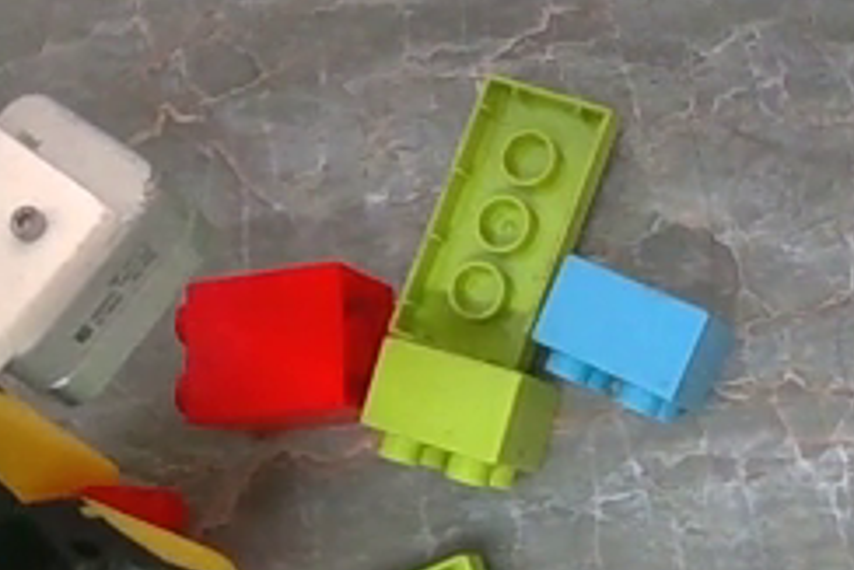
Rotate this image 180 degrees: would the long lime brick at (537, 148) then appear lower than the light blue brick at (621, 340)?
yes
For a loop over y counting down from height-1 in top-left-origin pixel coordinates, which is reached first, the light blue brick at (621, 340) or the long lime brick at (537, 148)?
the light blue brick
